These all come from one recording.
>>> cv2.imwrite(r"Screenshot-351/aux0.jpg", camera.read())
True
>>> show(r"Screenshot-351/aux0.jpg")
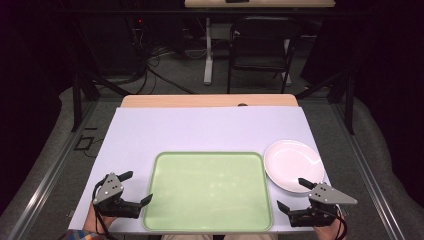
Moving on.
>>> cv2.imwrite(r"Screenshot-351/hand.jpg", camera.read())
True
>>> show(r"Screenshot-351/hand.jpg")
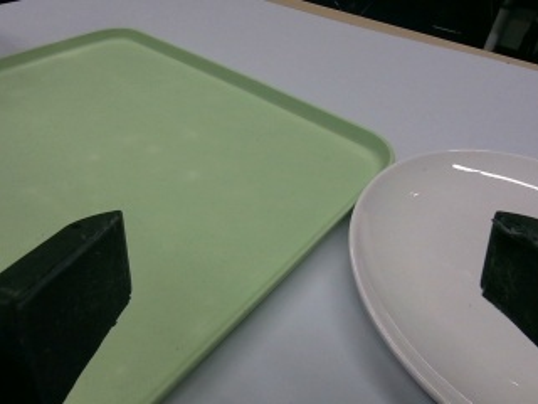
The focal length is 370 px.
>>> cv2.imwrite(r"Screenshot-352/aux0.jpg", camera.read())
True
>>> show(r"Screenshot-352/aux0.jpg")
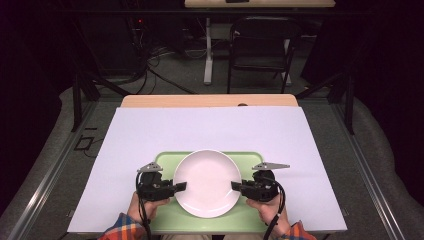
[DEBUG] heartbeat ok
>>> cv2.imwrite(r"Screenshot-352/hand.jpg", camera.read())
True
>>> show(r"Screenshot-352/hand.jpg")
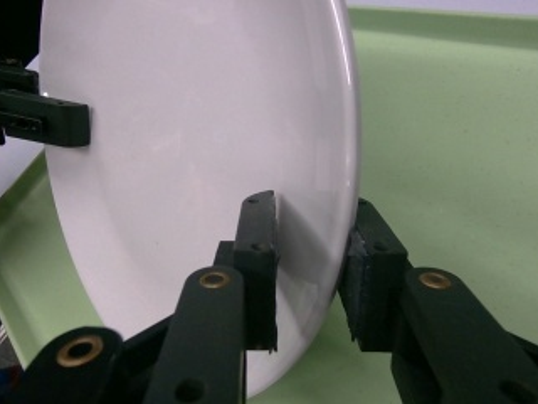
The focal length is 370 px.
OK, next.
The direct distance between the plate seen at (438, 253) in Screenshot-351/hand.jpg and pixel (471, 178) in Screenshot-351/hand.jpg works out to 7 cm.
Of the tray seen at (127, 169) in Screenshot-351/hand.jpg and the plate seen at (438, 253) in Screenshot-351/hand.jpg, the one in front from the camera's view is the plate.
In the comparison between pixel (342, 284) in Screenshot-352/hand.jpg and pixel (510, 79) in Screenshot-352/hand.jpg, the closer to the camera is pixel (342, 284) in Screenshot-352/hand.jpg.
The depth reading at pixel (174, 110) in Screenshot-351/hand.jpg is 32 cm.
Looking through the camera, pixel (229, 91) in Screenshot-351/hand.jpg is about 34 cm away.
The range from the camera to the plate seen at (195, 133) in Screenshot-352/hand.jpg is 14 cm.
